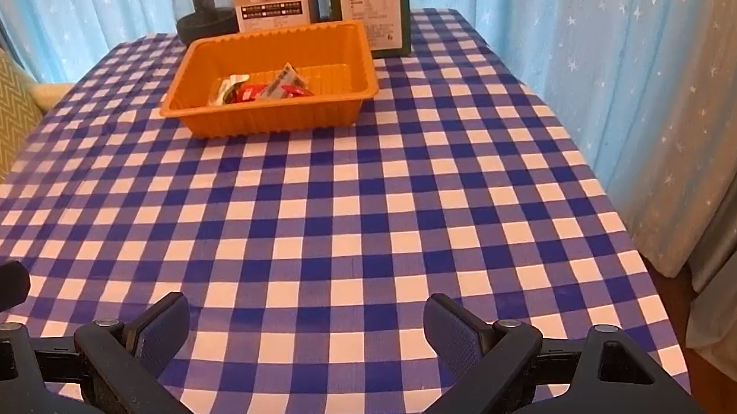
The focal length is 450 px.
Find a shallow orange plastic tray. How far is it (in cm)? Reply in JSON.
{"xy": [213, 121], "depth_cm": 56.1}
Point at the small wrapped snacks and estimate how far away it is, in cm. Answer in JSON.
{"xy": [264, 89], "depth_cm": 61.2}
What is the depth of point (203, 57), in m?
0.675
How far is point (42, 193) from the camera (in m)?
0.543
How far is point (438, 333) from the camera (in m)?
0.115
